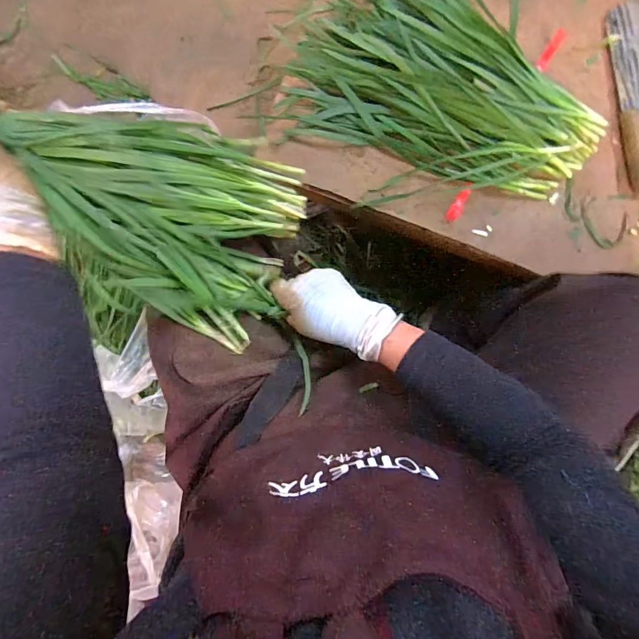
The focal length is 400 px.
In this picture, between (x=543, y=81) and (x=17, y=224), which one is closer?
(x=17, y=224)

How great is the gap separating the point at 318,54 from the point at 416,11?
141mm

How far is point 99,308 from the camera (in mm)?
747

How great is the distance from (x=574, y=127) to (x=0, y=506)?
67.1 cm

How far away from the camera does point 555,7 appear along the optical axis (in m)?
0.553

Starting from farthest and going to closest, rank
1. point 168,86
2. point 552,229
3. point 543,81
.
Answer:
point 168,86 → point 552,229 → point 543,81

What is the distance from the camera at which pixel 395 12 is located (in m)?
0.529

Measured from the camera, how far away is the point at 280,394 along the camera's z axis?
463 millimetres

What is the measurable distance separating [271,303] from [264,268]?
43mm

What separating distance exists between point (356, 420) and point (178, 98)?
887 mm

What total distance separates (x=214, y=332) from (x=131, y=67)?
838 millimetres

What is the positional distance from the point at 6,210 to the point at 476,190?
1.791ft

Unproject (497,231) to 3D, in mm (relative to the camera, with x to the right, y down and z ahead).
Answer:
(253, -126, 561)

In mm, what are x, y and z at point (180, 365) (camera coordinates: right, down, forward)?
(-162, 53, 466)

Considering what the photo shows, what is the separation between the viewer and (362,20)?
0.541 metres

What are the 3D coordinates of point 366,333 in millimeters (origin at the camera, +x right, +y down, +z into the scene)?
(48, 14, 411)

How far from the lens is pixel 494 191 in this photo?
21.81 inches

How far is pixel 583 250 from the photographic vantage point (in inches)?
21.94

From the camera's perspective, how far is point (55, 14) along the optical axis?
95.0cm

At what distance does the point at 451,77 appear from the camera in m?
0.502

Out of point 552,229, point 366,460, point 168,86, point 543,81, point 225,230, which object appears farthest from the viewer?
point 168,86

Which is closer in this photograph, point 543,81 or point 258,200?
point 258,200

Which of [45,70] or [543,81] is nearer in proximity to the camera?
[543,81]
